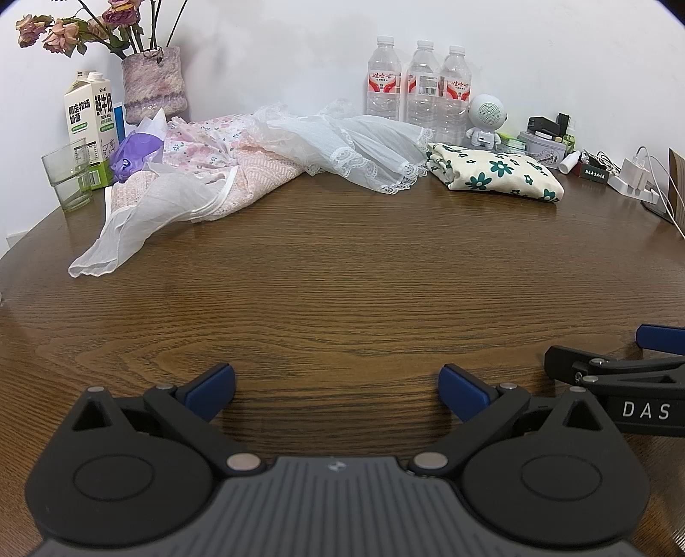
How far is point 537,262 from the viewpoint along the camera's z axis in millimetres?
242

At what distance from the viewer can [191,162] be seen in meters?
0.403

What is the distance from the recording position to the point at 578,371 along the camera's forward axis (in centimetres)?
11.8

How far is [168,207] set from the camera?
9.40 inches

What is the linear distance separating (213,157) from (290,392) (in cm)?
39.8

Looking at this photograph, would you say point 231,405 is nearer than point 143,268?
Yes

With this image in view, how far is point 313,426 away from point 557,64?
84.1 cm

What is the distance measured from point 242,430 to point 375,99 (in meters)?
0.593

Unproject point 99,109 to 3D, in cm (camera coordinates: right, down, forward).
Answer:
(-40.2, -30.0, 36.2)

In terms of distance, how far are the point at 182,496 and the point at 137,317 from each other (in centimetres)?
18.3

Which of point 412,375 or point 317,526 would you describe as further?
point 412,375

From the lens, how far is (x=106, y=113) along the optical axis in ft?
1.267

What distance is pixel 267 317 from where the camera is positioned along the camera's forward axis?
0.191m

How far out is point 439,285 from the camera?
0.706 feet

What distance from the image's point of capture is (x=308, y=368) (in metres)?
0.162

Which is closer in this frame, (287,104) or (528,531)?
(528,531)

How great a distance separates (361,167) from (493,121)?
1.283 ft

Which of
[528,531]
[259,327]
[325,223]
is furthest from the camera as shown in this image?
[325,223]

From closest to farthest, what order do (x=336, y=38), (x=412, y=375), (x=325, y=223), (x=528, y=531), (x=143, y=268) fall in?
(x=528, y=531) → (x=412, y=375) → (x=143, y=268) → (x=325, y=223) → (x=336, y=38)

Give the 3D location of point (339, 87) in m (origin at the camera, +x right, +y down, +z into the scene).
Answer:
(0.002, -0.401, 0.552)

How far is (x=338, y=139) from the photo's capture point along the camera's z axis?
0.329 metres

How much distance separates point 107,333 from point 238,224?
159mm

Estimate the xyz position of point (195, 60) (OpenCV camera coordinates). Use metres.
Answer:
(-0.296, -0.473, 0.491)
